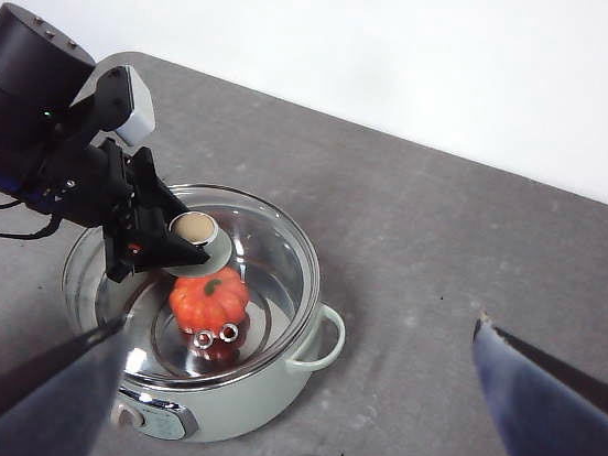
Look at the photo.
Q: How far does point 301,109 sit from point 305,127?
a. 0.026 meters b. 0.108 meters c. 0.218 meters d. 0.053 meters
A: d.
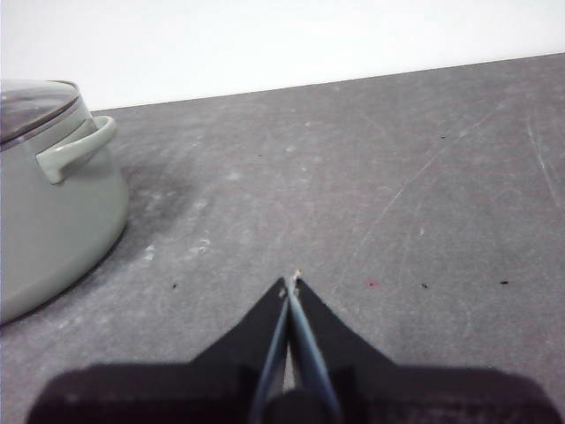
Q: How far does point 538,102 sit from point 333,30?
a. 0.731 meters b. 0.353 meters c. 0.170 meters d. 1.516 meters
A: b.
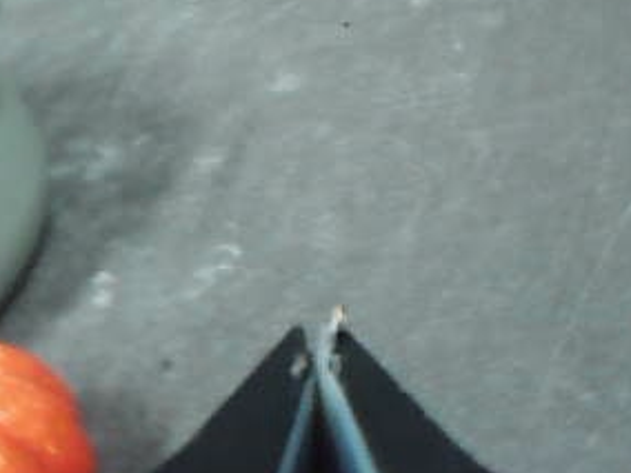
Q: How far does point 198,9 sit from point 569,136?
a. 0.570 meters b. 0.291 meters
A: b.
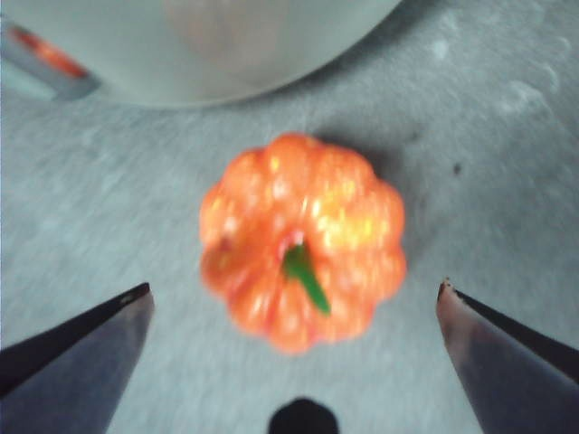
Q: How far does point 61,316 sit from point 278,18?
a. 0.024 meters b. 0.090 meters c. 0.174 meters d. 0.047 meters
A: c.
